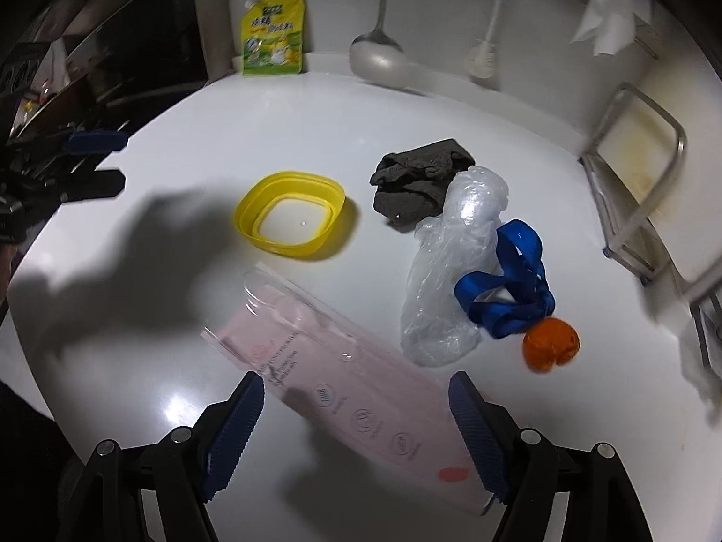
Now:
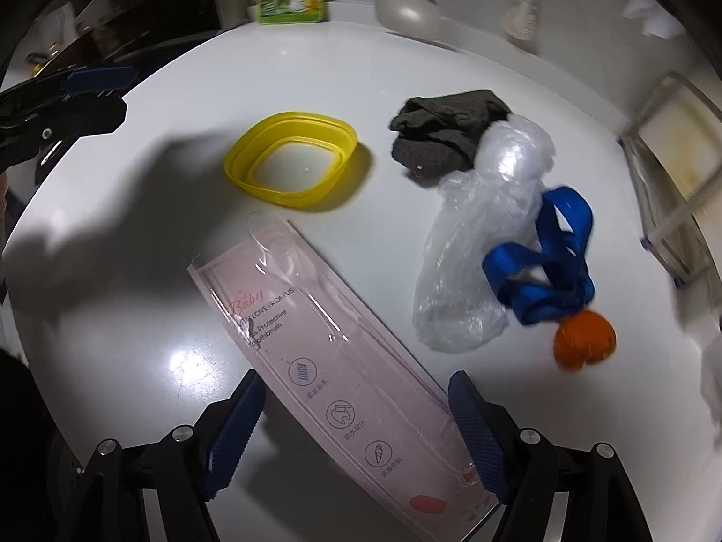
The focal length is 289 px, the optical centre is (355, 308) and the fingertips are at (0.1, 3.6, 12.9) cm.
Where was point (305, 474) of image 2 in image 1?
[337, 477]
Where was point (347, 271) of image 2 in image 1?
[345, 308]
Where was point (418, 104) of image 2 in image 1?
[393, 160]
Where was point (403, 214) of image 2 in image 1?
[387, 257]
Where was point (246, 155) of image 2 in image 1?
[250, 212]
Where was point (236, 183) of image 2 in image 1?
[245, 236]
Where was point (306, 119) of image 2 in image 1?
[298, 178]
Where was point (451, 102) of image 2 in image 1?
[421, 156]
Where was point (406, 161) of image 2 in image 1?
[386, 211]
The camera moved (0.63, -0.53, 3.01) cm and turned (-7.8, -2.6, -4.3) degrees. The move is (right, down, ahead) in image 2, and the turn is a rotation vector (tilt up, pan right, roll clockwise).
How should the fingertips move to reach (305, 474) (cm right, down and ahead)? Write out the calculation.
In image 1: (337, 477)
Lens distortion: significant, but it mostly cancels in the depth
Without the rotation = (337, 477) rotated by (7.8, 2.6, 4.3) degrees = (341, 426)
Shift in y = 426 - 474 = -48 px
Pixels from centre = 426 - 308 = 118 px
Depth = (focal length * move down - pixels from centre * move ahead) / shift = (289 * (-0.53) - 118 * 3.01) / (-48) = (-153.17 - 355.18) / (-48) = -508.35 / (-48) = 10.6 cm
Right of the camera ≈ -2.1 cm
Down from the camera ≈ 7.0 cm
From the fingertips = (right, down, depth) - fingertips = (-2.1, 7.0, 10.6) - (0.1, 3.6, 12.9) = (-2.2, 3.4, -2.3) cm
Is that point where the fingertips would close? no
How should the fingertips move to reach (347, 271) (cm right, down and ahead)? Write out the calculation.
In image 1: (345, 308)
Lens distortion: small
Without the rotation = (345, 308) rotated by (7.8, 2.6, 4.3) degrees = (360, 268)
Shift in x = 360 - 347 = 13 px
Pixels from centre = 360 - 355 = 5 px
Depth = (focal length * move right - pixels from centre * move ahead) / shift = (289 * 0.63 - 5 * 3.01) / 13 = (182.07 - 15.05) / 13 = 167.02 / 13 = 12.8 cm
Right of the camera = (x - centre x) * depth / focal length = (347 - 355) * 12.8 / 289 = -0.4 cm
Down from the camera = (y - centre y) * depth / focal length = (271 - 308) * 12.8 / 289 = -1.6 cm
From the fingertips = (right, down, depth) - fingertips = (-0.4, -1.6, 12.8) - (0.1, 3.6, 12.9) = (-0.5, -5.2, -0.1) cm
Is that point where the fingertips would close? no
